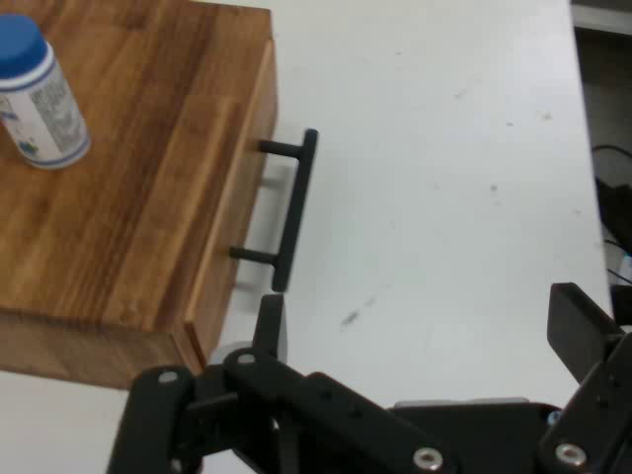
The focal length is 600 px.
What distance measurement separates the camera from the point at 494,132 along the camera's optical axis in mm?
677

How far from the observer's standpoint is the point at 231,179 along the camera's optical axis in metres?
0.479

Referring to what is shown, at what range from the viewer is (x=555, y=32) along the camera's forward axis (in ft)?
2.567

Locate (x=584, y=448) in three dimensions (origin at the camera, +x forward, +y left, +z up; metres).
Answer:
(0.096, -0.042, -0.034)

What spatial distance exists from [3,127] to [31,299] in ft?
0.520

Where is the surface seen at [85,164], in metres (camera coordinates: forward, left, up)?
(0.470, 0.180, 0.056)

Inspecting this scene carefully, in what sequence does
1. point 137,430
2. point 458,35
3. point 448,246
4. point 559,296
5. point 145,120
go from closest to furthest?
point 137,430, point 559,296, point 145,120, point 448,246, point 458,35

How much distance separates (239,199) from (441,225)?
0.212 metres

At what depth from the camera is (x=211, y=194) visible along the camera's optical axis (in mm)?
466

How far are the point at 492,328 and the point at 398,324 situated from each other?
0.084 m

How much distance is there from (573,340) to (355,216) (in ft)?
1.457

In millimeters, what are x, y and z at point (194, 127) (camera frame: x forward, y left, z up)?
(497, 102, 90)

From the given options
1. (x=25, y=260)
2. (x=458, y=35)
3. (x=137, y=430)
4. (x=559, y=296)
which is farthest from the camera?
(x=458, y=35)

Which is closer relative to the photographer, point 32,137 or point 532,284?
point 32,137

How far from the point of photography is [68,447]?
473 mm

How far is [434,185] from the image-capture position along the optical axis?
63.1cm

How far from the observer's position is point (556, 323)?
0.587 ft

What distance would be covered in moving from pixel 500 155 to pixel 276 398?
591mm

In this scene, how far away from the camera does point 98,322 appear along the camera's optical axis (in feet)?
1.319

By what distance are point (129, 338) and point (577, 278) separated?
0.409 metres

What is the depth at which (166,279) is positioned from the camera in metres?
0.419

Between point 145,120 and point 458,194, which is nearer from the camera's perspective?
point 145,120
